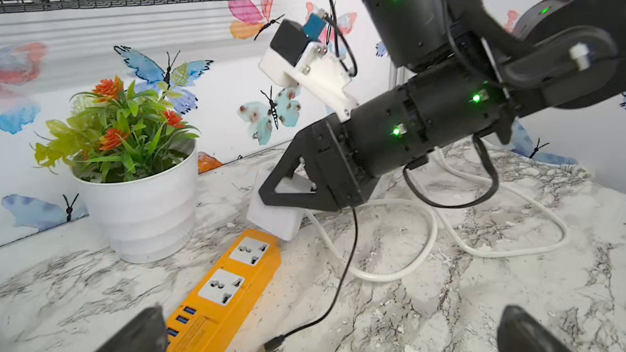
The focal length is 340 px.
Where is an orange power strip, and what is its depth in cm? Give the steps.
Pixel: (210, 315)
Edges: (190, 294), (240, 326)
Size in the image = sqrt((240 - 190)^2 + (326 - 294)^2) = 59 px
Actual size: about 5.5 cm
Distance from the camera = focal length * actual size / size in the image = 340 * 5.5 / 59 = 31.7 cm
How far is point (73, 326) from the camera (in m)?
0.319
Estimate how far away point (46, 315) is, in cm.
32.7
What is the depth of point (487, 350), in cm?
31.5
